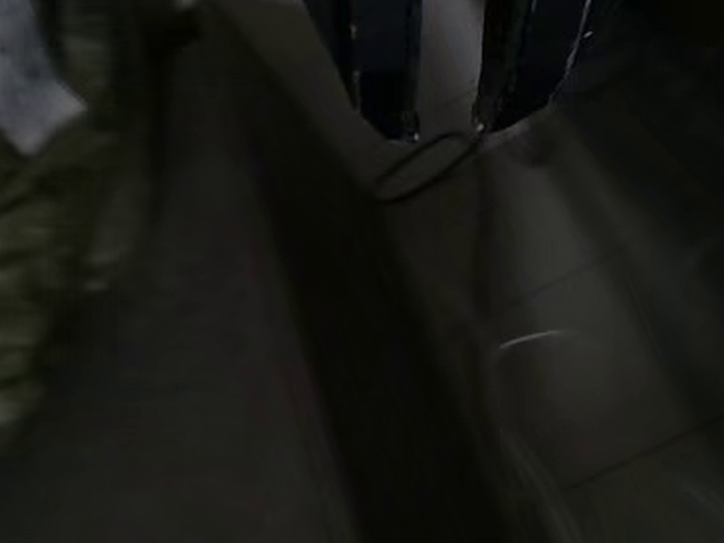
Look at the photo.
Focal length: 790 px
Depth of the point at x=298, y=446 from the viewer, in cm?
Roughly 58.9cm from the viewpoint.

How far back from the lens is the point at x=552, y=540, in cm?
The point at x=552, y=540 sits about 82.5cm away.

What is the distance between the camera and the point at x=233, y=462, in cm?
60.6cm, roughly.

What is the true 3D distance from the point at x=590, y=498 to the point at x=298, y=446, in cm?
38.4cm

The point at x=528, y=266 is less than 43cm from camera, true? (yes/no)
no

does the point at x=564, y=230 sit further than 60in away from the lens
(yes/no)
no

